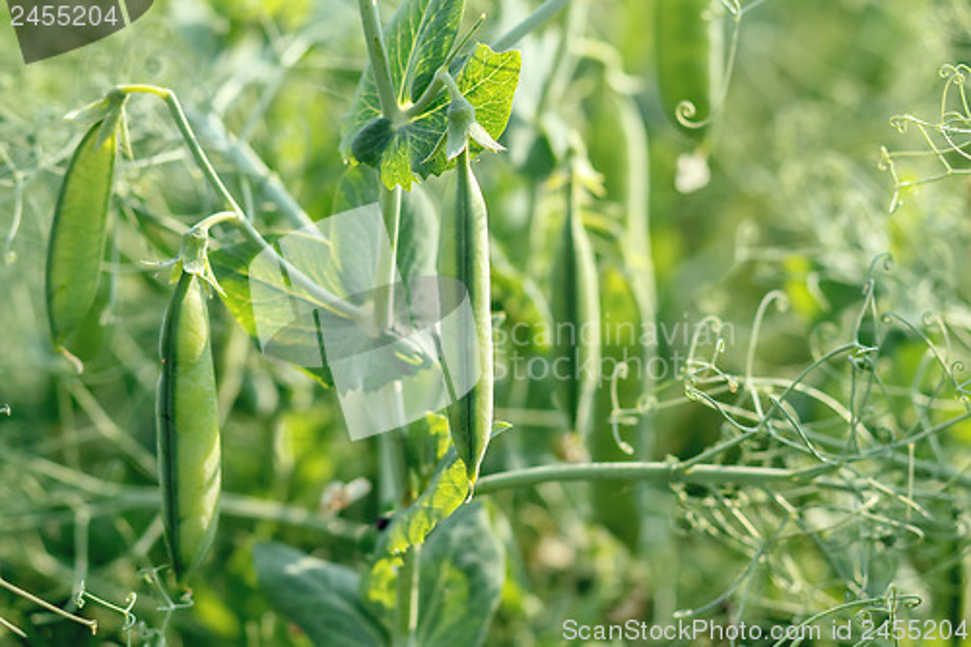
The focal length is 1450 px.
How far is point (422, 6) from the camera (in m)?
0.339
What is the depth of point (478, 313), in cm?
31.7
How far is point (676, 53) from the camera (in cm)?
46.6
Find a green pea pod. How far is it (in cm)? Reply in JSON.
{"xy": [470, 342], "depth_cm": 31.7}
